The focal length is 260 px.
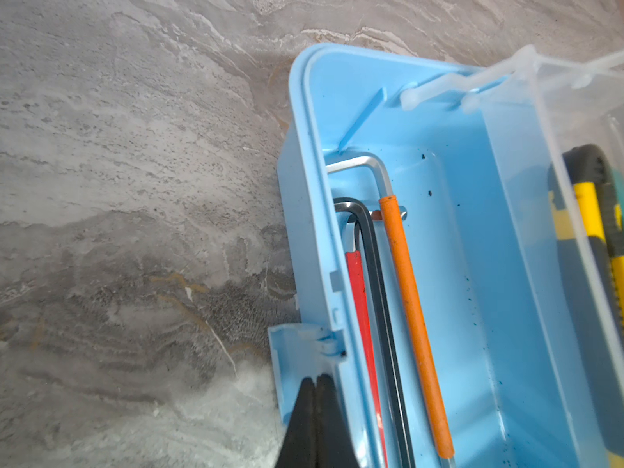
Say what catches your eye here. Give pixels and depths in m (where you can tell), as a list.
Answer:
- blue latch [296, 344]
- orange rod [410, 303]: 0.166 m

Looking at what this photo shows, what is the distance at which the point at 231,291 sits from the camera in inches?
5.90

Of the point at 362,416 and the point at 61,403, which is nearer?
the point at 362,416

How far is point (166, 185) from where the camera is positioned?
0.151m

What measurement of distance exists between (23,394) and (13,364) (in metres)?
0.013

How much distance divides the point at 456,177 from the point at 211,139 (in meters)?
0.177

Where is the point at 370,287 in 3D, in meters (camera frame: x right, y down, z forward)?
(0.038, 0.033, 0.170)

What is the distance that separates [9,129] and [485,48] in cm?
38.7

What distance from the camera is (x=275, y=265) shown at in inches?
6.33

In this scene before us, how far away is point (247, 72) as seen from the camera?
0.182 meters

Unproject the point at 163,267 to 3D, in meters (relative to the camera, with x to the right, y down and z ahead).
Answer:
(-0.079, 0.017, 0.142)

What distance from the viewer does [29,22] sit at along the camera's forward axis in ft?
0.477

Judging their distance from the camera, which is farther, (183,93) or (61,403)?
(183,93)

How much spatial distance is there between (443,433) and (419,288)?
3.29 inches

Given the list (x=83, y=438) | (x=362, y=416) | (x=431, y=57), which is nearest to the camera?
(x=362, y=416)

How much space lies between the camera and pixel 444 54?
0.833 ft

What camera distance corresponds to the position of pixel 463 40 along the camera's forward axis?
268mm

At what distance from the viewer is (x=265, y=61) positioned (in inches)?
7.38
